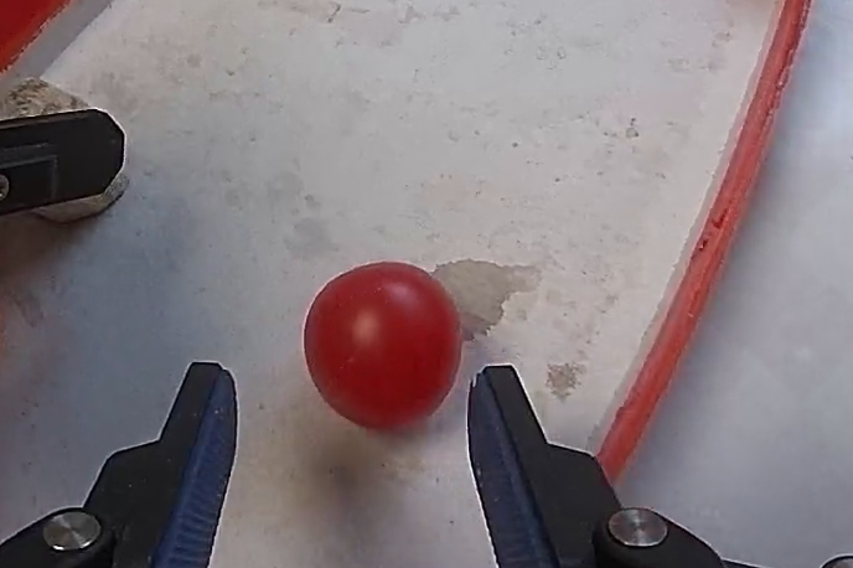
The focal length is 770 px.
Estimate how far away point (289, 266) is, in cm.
18.0
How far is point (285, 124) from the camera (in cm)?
20.3
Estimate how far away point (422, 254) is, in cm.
17.5
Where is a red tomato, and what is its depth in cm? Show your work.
Pixel: (383, 344)
Endpoints: (361, 426), (402, 262)
Apparent size = √((402 - 361)² + (426 - 262)²) = 169 px
True size ≈ 3.2 cm
Depth = focal length × true size / apparent size = 770 × 3.2 / 169 = 14.6 cm
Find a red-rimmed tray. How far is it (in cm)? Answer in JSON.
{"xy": [786, 29], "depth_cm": 17.2}
